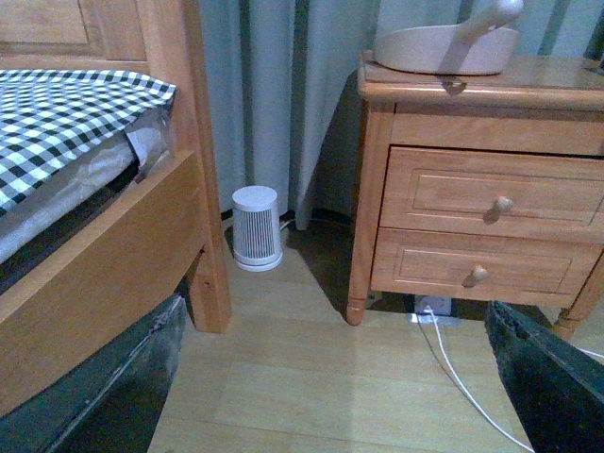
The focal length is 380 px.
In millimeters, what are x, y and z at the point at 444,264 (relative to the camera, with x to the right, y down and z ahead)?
(265, 61, 695)

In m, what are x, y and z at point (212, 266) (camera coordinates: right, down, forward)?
(-0.160, 0.063, 0.683)

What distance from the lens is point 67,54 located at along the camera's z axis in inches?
20.92

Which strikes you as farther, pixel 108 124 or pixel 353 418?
pixel 353 418

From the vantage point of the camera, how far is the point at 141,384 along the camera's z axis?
7.5 cm

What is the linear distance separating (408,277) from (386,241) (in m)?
0.099

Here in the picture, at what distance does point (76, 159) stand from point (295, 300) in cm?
61.2

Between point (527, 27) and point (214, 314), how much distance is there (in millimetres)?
862

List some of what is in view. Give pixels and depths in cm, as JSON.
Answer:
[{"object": "checked cover", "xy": [58, 113], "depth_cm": 36.9}, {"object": "dustpan", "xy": [448, 47], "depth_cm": 57.6}]

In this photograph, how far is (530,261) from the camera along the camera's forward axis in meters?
0.659

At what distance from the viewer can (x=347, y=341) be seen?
79.1 cm

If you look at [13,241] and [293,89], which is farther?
[293,89]

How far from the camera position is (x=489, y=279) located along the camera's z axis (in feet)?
2.289

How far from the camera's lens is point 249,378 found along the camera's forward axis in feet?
2.343

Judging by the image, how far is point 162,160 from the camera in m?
0.510

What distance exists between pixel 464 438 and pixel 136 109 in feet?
2.272

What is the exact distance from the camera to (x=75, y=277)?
0.320 metres

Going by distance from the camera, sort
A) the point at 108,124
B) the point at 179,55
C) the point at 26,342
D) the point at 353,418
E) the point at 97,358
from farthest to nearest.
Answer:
the point at 353,418
the point at 179,55
the point at 108,124
the point at 26,342
the point at 97,358
